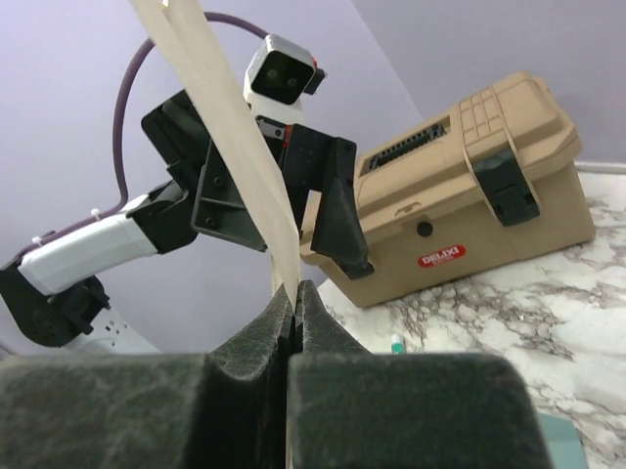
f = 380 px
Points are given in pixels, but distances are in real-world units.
How far apart, point to point, are pixel (x=7, y=160) and pixel (x=326, y=15)? Round it.
71cm
How far is pixel (x=7, y=160) from where the picture was taken? Round it.
69cm
What distance is pixel (x=229, y=230) from the camera at? Round it.
26cm
